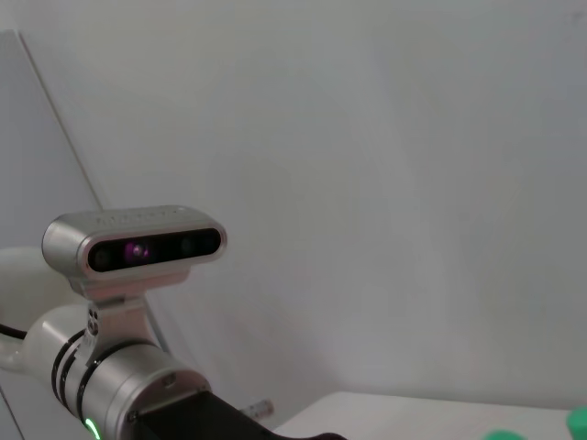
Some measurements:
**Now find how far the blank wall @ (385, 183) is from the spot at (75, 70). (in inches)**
About 29 inches.

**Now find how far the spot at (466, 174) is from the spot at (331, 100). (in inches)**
About 7 inches.

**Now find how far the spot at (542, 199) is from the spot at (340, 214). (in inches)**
About 10 inches.

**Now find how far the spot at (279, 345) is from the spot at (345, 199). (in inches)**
About 14 inches.

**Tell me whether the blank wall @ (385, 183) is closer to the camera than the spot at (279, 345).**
Yes.

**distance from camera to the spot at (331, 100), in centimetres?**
About 66 centimetres.

